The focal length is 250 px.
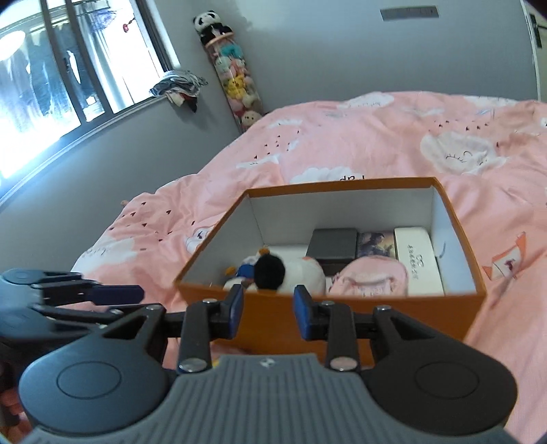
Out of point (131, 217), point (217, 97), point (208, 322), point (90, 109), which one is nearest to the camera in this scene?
point (208, 322)

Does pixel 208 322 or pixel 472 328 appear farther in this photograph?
pixel 472 328

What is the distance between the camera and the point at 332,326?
7.9 centimetres

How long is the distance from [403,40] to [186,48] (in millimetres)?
1659

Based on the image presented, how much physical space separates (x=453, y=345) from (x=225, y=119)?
226.1cm

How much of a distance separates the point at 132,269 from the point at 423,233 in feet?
1.533

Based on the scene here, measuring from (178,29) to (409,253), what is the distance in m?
2.231

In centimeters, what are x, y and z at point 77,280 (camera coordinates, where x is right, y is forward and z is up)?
(-17.7, 18.3, -4.6)

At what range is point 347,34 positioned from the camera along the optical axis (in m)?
1.402

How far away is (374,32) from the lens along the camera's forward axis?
130.6 cm

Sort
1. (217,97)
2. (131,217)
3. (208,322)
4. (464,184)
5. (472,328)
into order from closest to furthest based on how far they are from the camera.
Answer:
(208,322) < (472,328) < (464,184) < (131,217) < (217,97)

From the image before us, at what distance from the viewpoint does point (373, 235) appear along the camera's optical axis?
1.249ft

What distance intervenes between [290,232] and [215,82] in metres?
1.989

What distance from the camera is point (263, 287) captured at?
27.4 cm

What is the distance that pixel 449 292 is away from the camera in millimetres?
238

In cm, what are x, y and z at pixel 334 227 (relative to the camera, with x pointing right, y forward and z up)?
(10.5, 40.7, 0.5)

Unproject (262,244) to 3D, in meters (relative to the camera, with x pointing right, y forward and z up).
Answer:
(-0.015, 0.470, -0.026)

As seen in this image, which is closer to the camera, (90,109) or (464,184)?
(464,184)

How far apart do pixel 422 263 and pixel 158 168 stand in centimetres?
162.6

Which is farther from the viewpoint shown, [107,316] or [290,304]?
[290,304]

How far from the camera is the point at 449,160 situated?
1.446ft

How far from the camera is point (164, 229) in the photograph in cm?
59.5

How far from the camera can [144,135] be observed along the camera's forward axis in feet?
4.693
